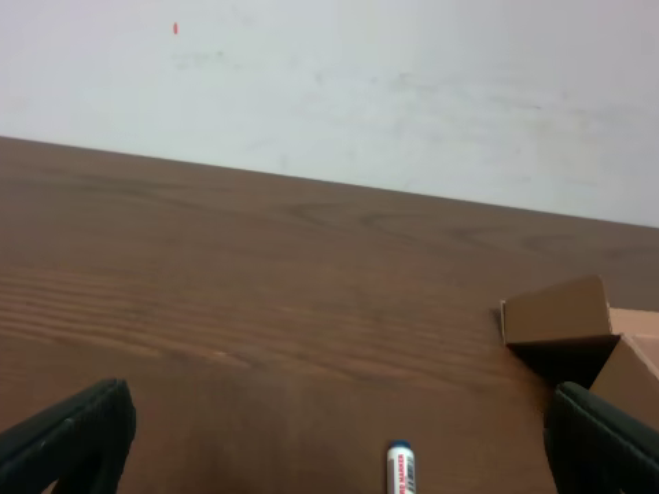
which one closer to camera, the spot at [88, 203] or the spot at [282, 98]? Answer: the spot at [88, 203]
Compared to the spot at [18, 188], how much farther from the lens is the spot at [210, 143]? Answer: 107 millimeters
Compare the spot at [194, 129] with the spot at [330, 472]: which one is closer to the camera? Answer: the spot at [330, 472]
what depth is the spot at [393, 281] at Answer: 435 millimeters
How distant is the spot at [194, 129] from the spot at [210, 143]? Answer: 27 millimeters
